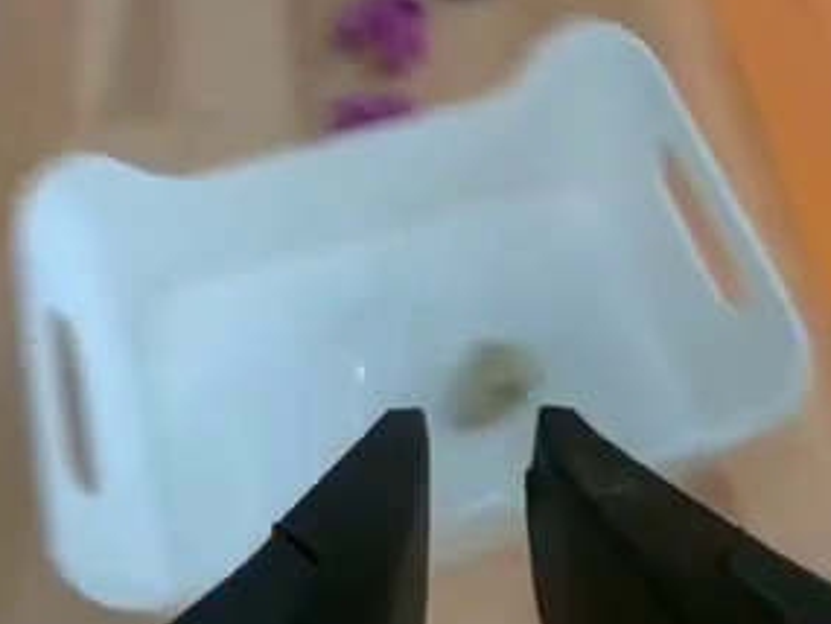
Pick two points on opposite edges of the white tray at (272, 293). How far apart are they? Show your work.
True size ≈ 19.8 cm
Opposite edges: (32, 418), (751, 229)
Apparent size = √((751 − 32)² + (418 − 229)²) = 743 px
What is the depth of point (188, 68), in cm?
40.0
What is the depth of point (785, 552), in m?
0.294
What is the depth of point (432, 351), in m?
0.329
